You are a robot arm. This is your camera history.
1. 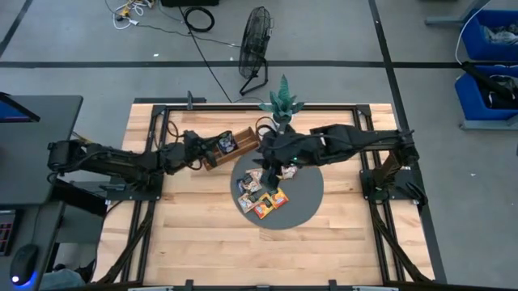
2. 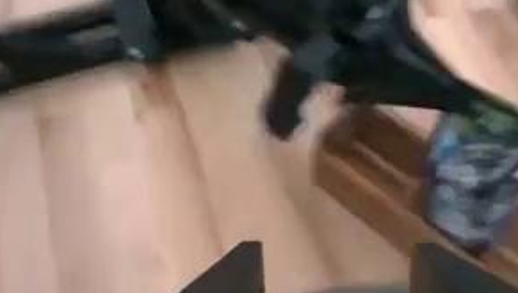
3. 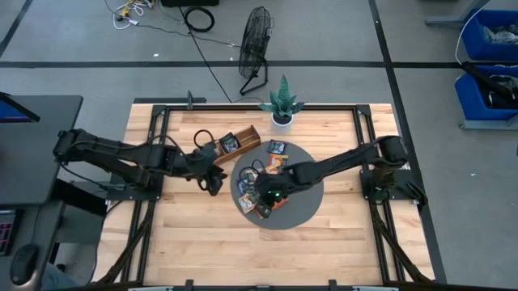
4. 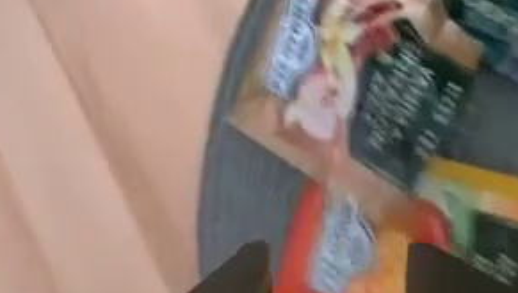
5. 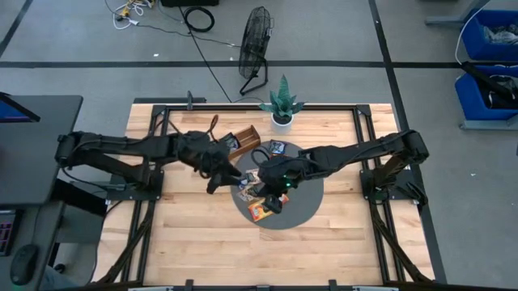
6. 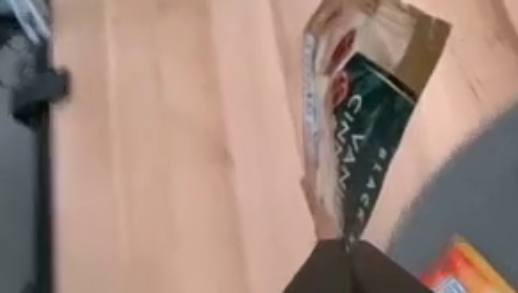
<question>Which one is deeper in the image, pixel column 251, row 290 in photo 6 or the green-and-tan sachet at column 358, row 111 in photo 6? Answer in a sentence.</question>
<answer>Of the green-and-tan sachet at column 358, row 111 in photo 6 and pixel column 251, row 290 in photo 6, the camera is farther from pixel column 251, row 290 in photo 6.</answer>
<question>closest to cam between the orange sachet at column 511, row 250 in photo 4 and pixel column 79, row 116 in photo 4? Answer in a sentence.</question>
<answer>Between pixel column 79, row 116 in photo 4 and the orange sachet at column 511, row 250 in photo 4, the nearer to the camera turns out to be the orange sachet at column 511, row 250 in photo 4.</answer>
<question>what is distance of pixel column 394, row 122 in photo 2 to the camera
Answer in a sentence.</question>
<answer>Pixel column 394, row 122 in photo 2 sits 0.490 meters from the camera.</answer>
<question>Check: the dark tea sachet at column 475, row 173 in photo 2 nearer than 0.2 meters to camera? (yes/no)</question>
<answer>No</answer>
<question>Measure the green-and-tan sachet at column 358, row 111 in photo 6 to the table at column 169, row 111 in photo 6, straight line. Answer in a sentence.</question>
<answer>Measured point to point, the green-and-tan sachet at column 358, row 111 in photo 6 and the table at column 169, row 111 in photo 6 are 0.311 meters apart.</answer>
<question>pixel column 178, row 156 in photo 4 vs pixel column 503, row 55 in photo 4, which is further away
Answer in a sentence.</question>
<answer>In terms of distance to the camera, between pixel column 178, row 156 in photo 4 and pixel column 503, row 55 in photo 4 the larger belongs to pixel column 178, row 156 in photo 4.</answer>
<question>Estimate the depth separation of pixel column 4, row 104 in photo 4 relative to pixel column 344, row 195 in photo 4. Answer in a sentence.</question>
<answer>Subtracting the depth of pixel column 344, row 195 in photo 4 from that of pixel column 4, row 104 in photo 4 gives 0.074 meters.</answer>
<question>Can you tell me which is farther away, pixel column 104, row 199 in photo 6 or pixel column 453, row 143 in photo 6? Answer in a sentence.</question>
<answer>In terms of distance to the camera, between pixel column 104, row 199 in photo 6 and pixel column 453, row 143 in photo 6 the larger belongs to pixel column 104, row 199 in photo 6.</answer>
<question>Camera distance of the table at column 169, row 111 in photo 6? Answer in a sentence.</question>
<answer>Seen from the camera, the table at column 169, row 111 in photo 6 lies at a depth of 0.409 meters.</answer>
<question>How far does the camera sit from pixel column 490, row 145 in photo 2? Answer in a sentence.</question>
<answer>Pixel column 490, row 145 in photo 2 has a depth from the camera of 0.370 meters.</answer>
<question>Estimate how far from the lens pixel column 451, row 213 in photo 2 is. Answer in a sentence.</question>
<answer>The z-distance from the camera to pixel column 451, row 213 in photo 2 is 0.425 meters.</answer>
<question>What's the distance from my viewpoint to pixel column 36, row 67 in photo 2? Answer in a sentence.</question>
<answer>The distance between the camera and pixel column 36, row 67 in photo 2 comes out to 0.578 meters.</answer>
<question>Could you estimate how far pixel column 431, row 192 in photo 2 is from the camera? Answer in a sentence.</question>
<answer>The distance between the lens and pixel column 431, row 192 in photo 2 is 0.428 meters.</answer>
